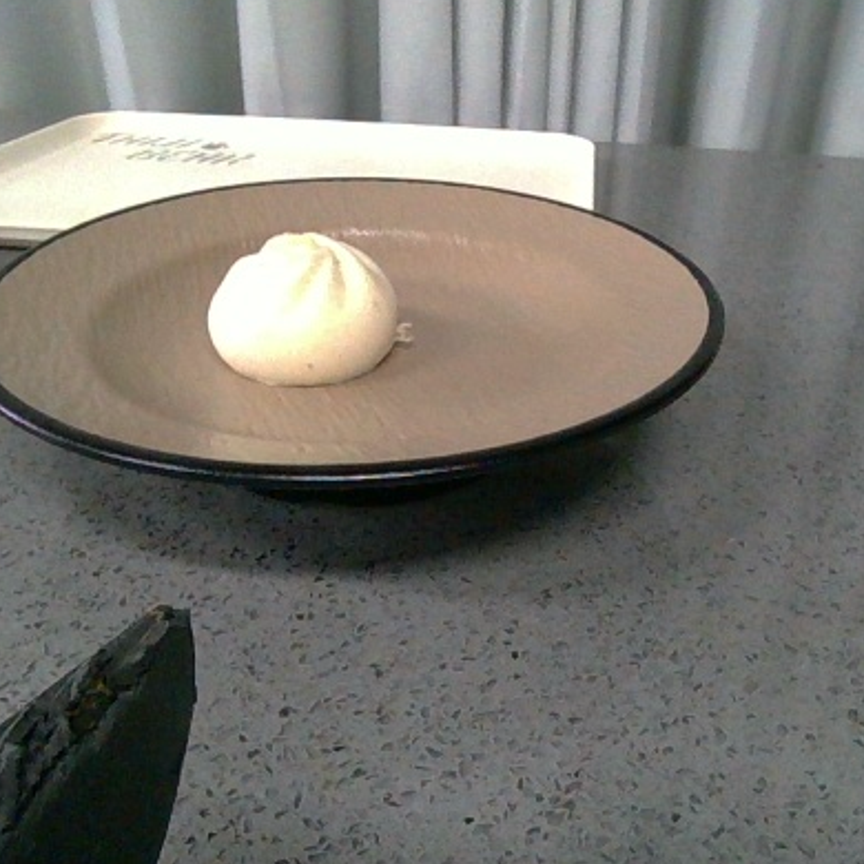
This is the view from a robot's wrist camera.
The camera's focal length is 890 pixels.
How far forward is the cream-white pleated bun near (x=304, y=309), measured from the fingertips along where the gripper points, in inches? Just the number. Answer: 6.3
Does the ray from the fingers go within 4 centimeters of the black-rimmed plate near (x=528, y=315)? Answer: No
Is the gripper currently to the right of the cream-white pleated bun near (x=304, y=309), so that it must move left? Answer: Yes
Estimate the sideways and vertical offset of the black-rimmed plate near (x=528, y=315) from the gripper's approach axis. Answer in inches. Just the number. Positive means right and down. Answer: [0.6, 1.9]
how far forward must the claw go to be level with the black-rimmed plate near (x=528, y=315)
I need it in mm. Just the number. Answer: 213
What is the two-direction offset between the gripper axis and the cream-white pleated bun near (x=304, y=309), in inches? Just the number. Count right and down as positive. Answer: [-2.1, 1.0]
